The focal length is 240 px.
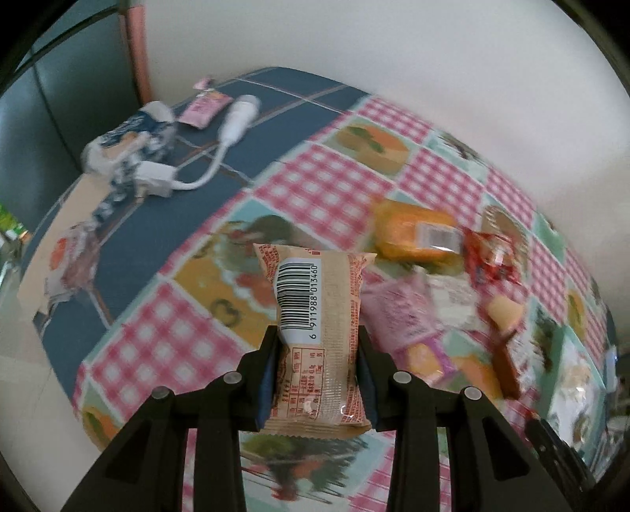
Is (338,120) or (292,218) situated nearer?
(292,218)

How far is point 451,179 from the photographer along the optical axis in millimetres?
298

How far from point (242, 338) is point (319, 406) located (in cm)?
10.8

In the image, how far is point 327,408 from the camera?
9.2 centimetres

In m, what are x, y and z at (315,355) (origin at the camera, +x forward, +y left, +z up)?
(0.096, -0.001, -0.035)

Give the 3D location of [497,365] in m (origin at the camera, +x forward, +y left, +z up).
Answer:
(0.183, -0.191, -0.098)

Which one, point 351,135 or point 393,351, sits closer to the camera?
point 393,351

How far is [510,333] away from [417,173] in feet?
0.779

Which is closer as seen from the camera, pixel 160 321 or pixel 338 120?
pixel 160 321

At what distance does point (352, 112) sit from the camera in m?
0.340

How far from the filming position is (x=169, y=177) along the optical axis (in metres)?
0.211

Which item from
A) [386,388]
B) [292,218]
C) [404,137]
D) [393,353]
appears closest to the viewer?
[386,388]

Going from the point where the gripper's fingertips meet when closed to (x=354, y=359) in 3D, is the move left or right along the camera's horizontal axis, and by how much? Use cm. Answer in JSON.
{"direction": "right", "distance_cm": 1.8}

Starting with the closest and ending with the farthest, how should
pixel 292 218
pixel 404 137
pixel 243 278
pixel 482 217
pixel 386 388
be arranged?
pixel 386 388, pixel 243 278, pixel 292 218, pixel 482 217, pixel 404 137

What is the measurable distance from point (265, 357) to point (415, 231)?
166mm

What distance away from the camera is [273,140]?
290mm

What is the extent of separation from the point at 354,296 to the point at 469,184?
1.062 ft

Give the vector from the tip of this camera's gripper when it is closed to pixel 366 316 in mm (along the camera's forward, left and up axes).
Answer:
(52, -41, -1)

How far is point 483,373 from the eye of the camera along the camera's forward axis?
187 millimetres

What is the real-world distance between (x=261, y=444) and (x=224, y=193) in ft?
0.791

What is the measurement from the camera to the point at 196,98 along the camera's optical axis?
0.269m

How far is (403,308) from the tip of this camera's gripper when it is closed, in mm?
79

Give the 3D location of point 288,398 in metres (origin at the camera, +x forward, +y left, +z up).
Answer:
(0.091, 0.011, -0.053)

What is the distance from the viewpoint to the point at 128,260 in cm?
19.4

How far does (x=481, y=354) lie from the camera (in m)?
0.196

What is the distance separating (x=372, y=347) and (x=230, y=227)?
0.182 meters

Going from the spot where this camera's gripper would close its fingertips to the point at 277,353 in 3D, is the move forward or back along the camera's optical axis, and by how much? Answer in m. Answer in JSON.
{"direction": "back", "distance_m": 0.031}
